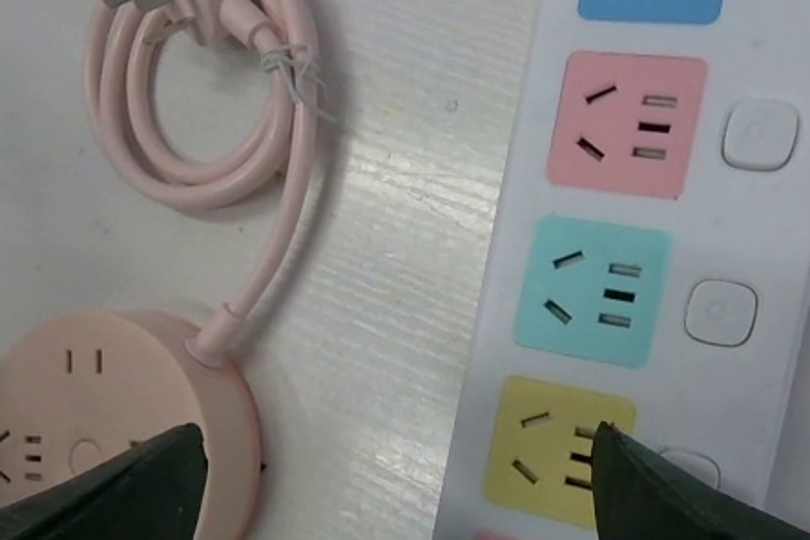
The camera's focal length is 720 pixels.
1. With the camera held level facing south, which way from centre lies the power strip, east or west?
West
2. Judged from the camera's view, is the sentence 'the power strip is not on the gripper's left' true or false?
True
